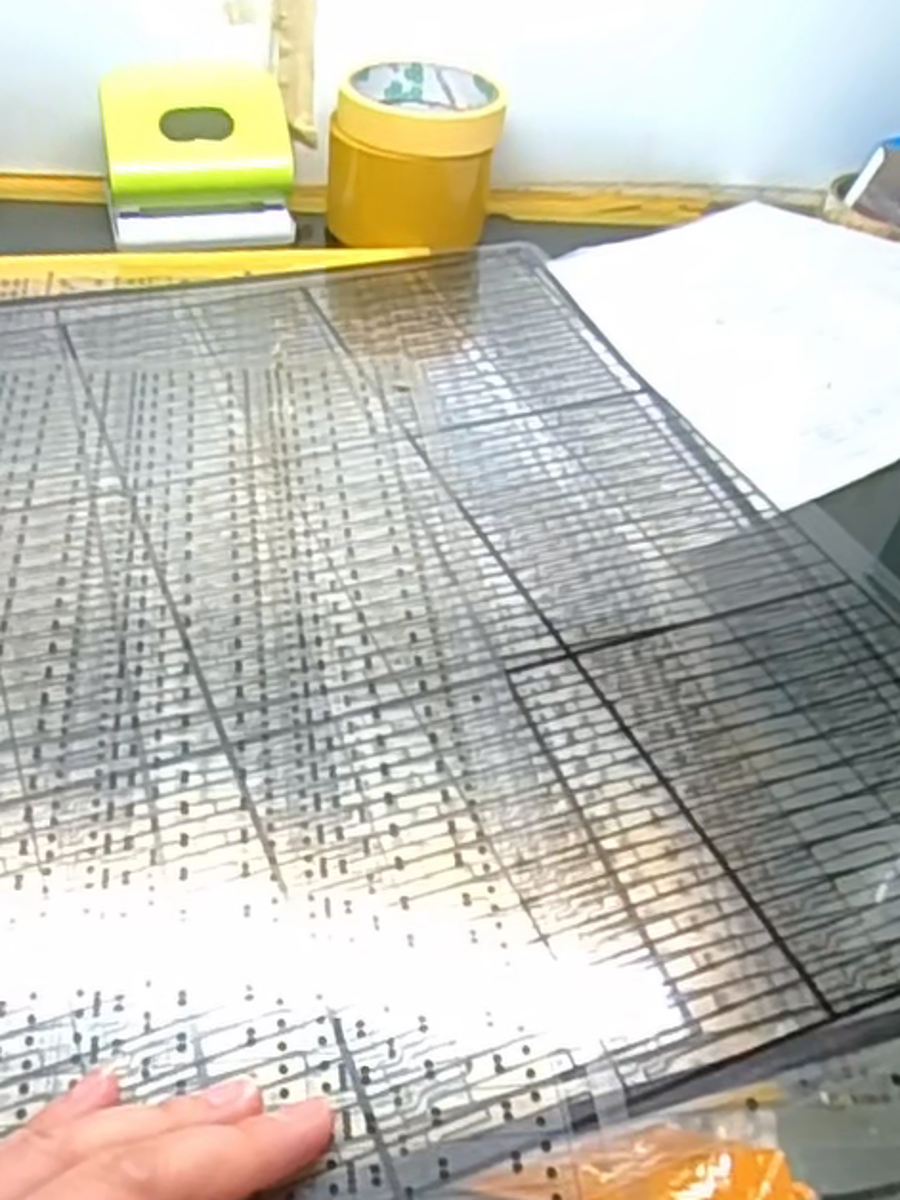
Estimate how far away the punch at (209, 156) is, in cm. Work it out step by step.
Endpoints: (103, 156), (293, 156)
Physical size ≈ 10.4 cm
Size in the image = 293 - 103 = 190 px
Focal length ≈ 1070 px
Distance from the camera = focal length * physical size / size in the image = 1070 * 10.4 / 190 = 58.6 cm
